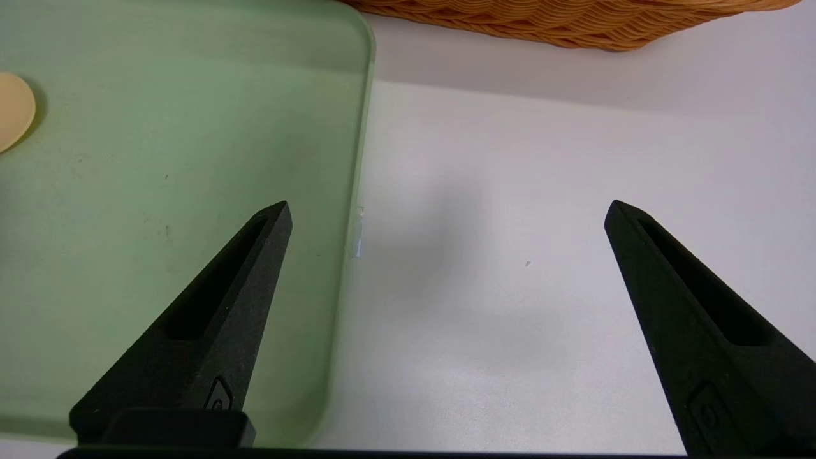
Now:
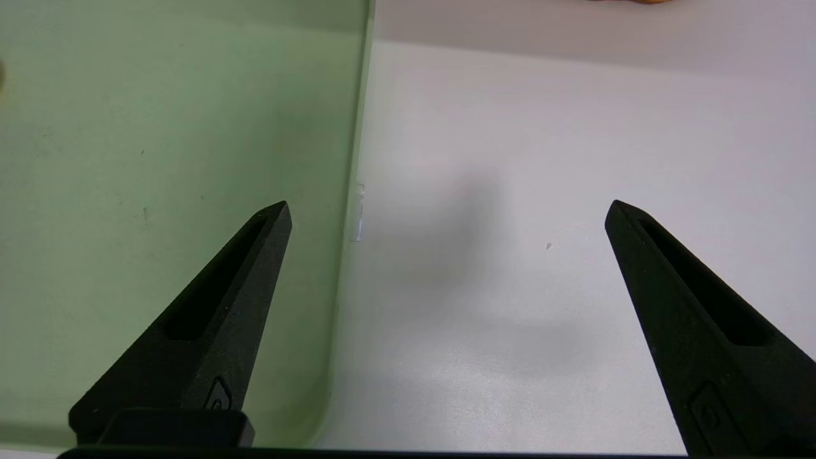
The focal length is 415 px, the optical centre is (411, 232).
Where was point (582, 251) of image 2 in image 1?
[558, 268]
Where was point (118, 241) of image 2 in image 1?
[141, 255]
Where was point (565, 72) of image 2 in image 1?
[542, 110]
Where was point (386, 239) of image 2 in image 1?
[382, 255]
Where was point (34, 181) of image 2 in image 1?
[68, 200]
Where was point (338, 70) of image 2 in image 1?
[342, 105]
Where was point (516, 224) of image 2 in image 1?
[498, 243]
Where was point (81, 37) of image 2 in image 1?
[115, 75]
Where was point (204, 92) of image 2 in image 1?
[222, 123]
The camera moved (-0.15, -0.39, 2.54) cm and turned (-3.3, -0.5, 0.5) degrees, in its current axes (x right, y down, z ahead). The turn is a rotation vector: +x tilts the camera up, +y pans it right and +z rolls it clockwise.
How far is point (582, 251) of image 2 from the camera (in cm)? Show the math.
Match in image 1: (558, 268)
Lens distortion: small
Without the rotation = (558, 268) rotated by (3.3, 0.5, -0.5) degrees = (562, 243)
Parallax in x = 562 − 582 = -20 px
Pixels from centre = 562 − 411 = 151 px
Depth = (focal length × move right − pixels from centre × move ahead) / parallax = (415 × (-0.15) − 151 × 2.54) / (-20) = (-62.25 − 383.54) / (-20) = -445.79 / (-20) = 22.3 cm
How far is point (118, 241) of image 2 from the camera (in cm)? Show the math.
Match in image 1: (141, 255)
Lens distortion: small
Without the rotation = (141, 255) rotated by (3.3, 0.5, -0.5) degrees = (147, 233)
Parallax in x = 147 − 118 = 29 px
Pixels from centre = 147 − 411 = -264 px
Depth = (focal length × move right − pixels from centre × move ahead) / parallax = (415 × (-0.15) − (-264) × 2.54) / 29 = (-62.25 − (-670.56)) / 29 = 608.31 / 29 = 21.0 cm
